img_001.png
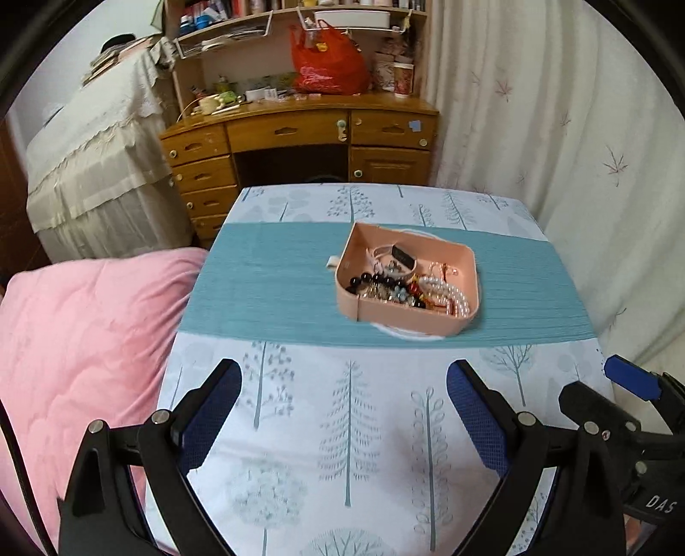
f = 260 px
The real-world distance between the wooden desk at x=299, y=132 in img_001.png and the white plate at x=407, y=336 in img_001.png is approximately 36 inches.
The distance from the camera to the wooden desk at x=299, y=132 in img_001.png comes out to 35 inches.
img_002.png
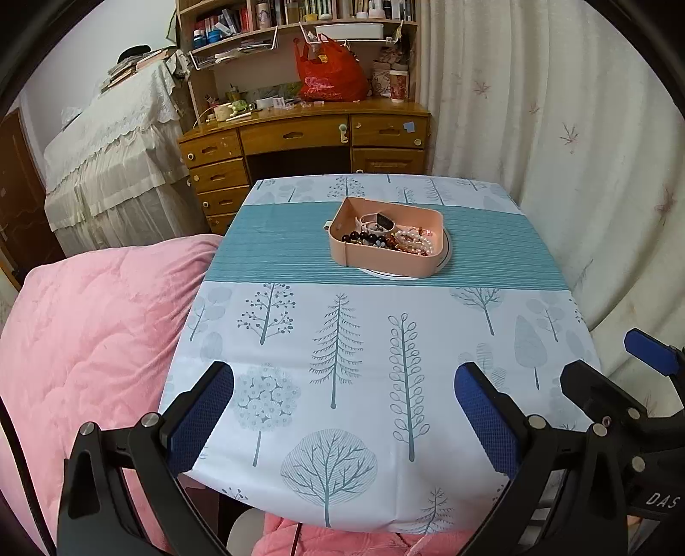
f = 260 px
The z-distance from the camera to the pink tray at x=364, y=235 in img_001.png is 15 inches.
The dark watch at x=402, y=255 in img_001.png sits 14 inches from the camera.
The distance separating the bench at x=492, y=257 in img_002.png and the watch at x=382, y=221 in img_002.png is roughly 8 inches.
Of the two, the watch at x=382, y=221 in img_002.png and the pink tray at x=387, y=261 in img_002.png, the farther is the watch.
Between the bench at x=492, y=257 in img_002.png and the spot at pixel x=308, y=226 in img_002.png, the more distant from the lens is the spot at pixel x=308, y=226 in img_002.png.
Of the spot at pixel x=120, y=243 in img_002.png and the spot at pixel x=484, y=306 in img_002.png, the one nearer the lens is the spot at pixel x=484, y=306 in img_002.png.
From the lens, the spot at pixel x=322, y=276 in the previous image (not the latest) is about 15 inches away.
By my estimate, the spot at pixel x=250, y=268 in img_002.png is 17 inches from the camera.
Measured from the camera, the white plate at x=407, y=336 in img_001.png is 12 inches away.
